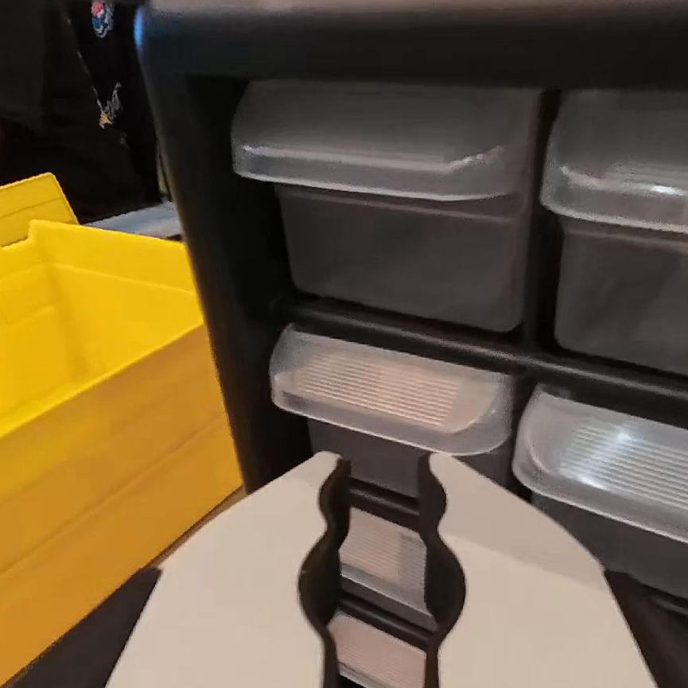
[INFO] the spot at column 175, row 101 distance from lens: 13 centimeters
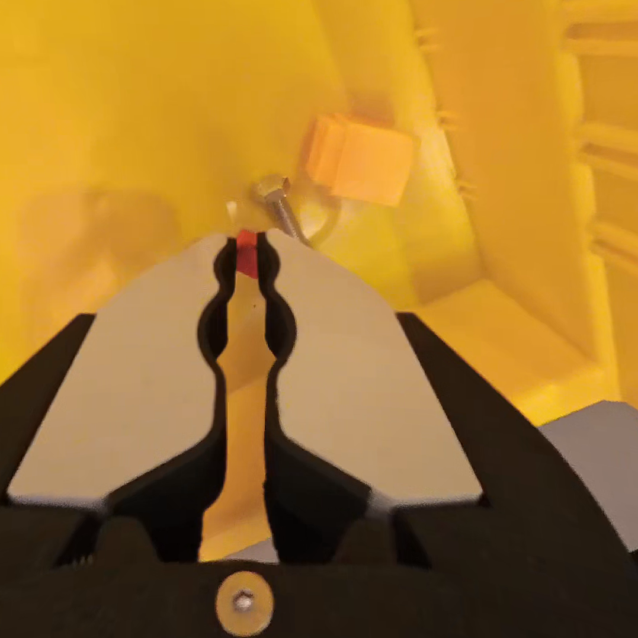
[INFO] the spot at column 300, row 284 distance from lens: 10 centimeters
